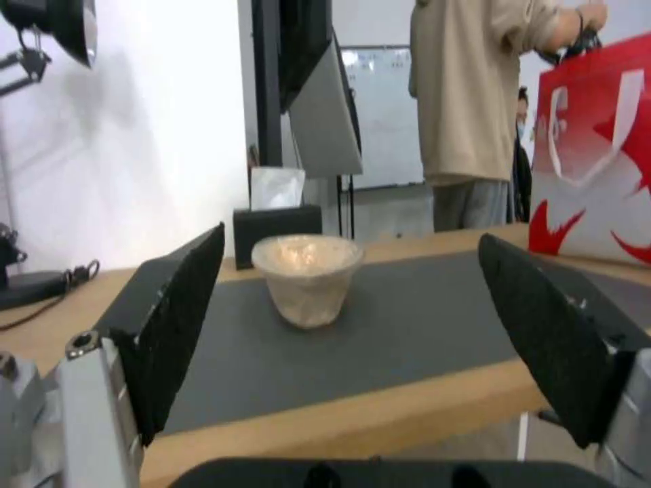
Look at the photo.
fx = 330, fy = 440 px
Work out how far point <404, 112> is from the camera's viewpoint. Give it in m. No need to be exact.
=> Approximately 3.01 m
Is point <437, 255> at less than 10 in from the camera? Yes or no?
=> No
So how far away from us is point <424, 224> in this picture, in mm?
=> Approximately 3306 mm
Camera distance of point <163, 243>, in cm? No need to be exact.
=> Approximately 86 cm
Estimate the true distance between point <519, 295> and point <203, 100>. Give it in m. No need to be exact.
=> Approximately 0.87 m
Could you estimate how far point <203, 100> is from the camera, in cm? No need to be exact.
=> Approximately 84 cm
